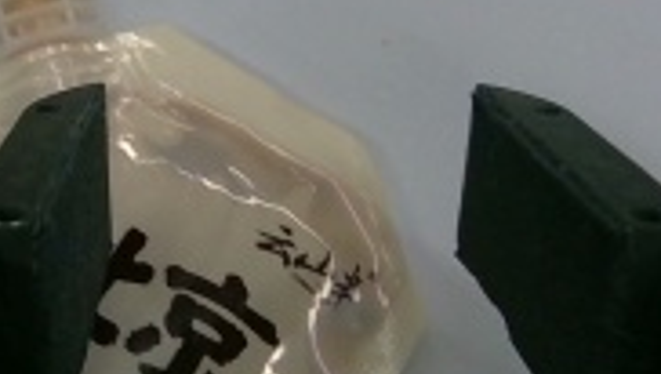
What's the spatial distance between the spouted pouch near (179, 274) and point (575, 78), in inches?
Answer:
Just about 3.3 inches.
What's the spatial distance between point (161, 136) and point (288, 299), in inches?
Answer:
Just about 1.4 inches.
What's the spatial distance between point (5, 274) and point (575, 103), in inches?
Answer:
Just about 4.5 inches.
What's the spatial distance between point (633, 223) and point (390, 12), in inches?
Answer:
Just about 3.5 inches.
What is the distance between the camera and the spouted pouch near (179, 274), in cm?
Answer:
Looks like 11.6 centimeters.
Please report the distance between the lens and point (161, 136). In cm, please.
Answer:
It's roughly 13.1 centimeters from the lens.
